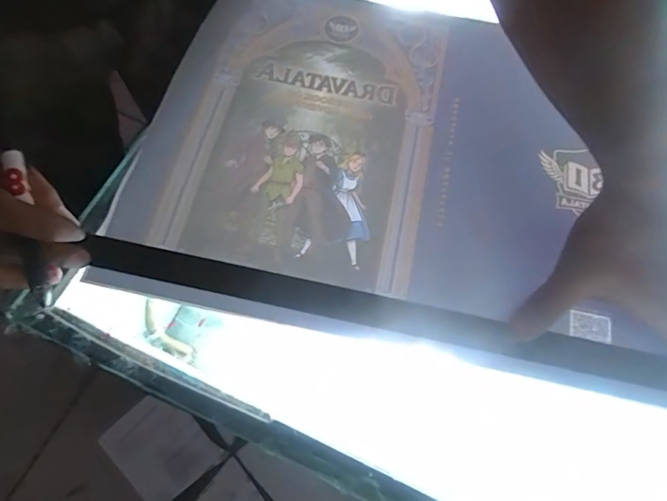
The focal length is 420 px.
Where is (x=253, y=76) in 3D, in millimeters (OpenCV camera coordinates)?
(-68, -149, 360)

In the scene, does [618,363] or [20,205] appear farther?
[618,363]

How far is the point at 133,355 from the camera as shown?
0.283 metres

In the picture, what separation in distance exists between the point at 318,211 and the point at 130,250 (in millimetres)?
139

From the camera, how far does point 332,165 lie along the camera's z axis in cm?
33.5

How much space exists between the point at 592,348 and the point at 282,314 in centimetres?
21.5

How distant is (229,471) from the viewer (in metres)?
0.589

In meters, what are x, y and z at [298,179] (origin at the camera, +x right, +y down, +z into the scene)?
(-0.027, -0.055, 0.328)

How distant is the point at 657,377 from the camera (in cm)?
28.0

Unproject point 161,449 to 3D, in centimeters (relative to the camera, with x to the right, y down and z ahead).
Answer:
(-23.9, 27.6, 58.7)

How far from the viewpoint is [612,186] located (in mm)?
246

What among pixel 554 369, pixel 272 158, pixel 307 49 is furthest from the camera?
pixel 307 49

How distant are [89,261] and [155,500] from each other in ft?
1.443

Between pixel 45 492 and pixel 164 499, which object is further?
pixel 45 492

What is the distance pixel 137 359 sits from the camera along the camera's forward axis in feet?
0.926

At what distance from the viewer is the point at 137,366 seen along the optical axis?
0.916 ft

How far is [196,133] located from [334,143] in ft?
0.366

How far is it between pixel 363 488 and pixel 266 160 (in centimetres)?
24.0

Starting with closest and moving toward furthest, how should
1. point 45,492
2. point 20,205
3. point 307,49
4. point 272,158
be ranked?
point 20,205, point 272,158, point 307,49, point 45,492

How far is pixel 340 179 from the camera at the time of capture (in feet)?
1.082

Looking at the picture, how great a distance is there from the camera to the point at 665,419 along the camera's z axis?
736mm

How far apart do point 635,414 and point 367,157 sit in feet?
2.246

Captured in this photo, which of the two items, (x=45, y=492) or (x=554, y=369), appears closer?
(x=554, y=369)
